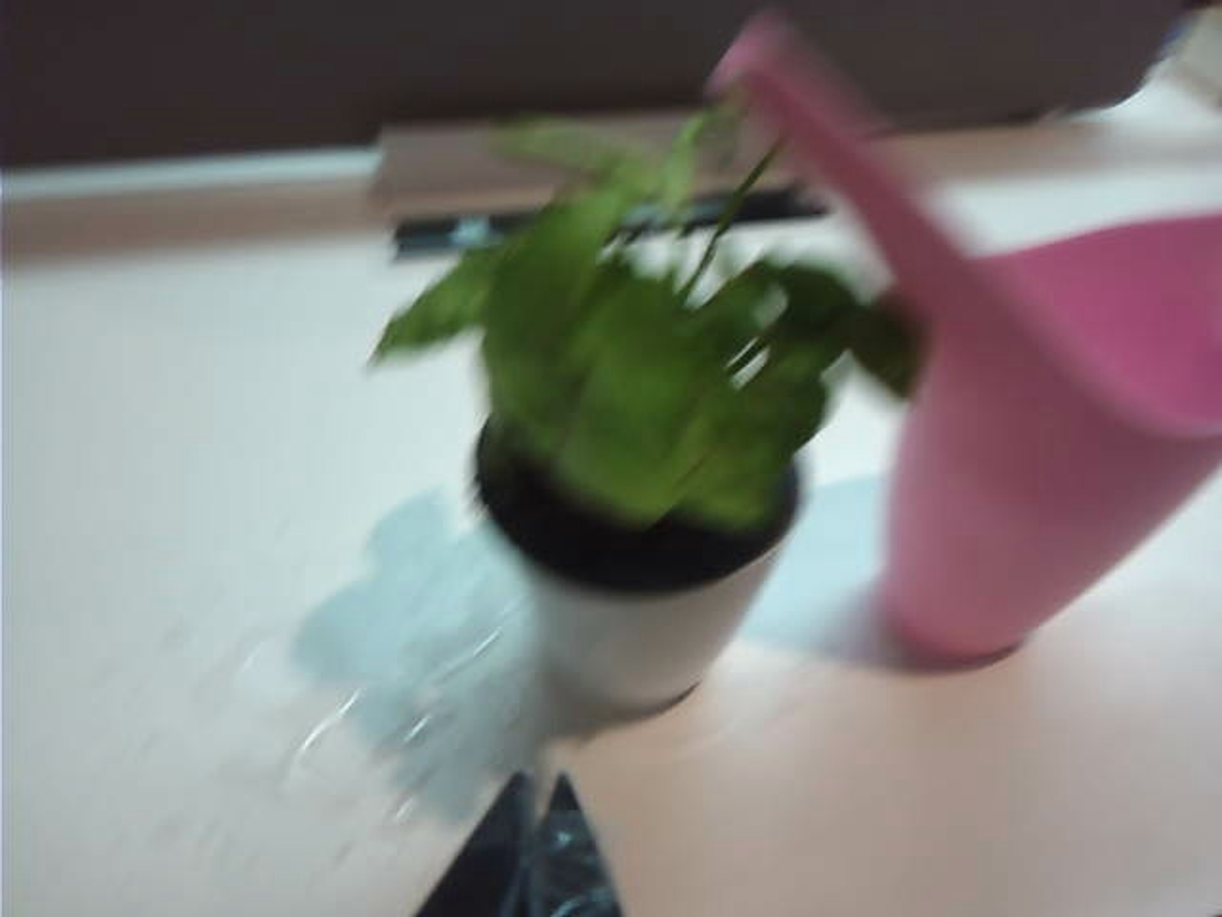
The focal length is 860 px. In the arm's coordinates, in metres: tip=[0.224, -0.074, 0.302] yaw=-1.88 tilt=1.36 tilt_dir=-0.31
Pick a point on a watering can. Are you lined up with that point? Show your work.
Watering can: pixel (1070, 440)
Where the gripper would land if lowered vertically: below the image
Error right in the image ≈ 0.166 m
Error up in the image ≈ 0.190 m
Image right, in the arm's axes = (cos(yaw), sin(yaw)) = (cos(-1.88), sin(-1.88)) = (-0.304, -0.953)
Image up, in the arm's axes = (-sin(yaw), cos(yaw)) = (0.953, -0.304)
Move = error right × image right + error up × image up = 0.166 × (-0.304, -0.953) + 0.190 × (0.953, -0.304) = (0.131, -0.216) m
New position = tip + move = (0.224, -0.074) + (0.131, -0.216) = (0.355, -0.290) m
Length of the move = √(0.131² + (-0.216)²) = 0.253 m
Lined up (within 0.02 m)? 0.253 ≥ 0.02, so no
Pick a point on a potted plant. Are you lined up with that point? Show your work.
Potted plant: pixel (640, 595)
Where the gripper would land if lowered vertically: below the image
Error right in the image ≈ 0.019 m
Error up in the image ≈ 0.161 m
Image right, in the arm's axes = (cos(yaw), sin(yaw)) = (cos(-1.88), sin(-1.88)) = (-0.304, -0.953)
Image up, in the arm's axes = (-sin(yaw), cos(yaw)) = (0.953, -0.304)
Move = error right × image right + error up × image up = 0.019 × (-0.304, -0.953) + 0.161 × (0.953, -0.304) = (0.148, -0.067) m
New position = tip + move = (0.224, -0.074) + (0.148, -0.067) = (0.372, -0.141) m
Length of the move = √(0.148² + (-0.067)²) = 0.162 m
Lined up (within 0.02 m)? 0.162 ≥ 0.02, so no
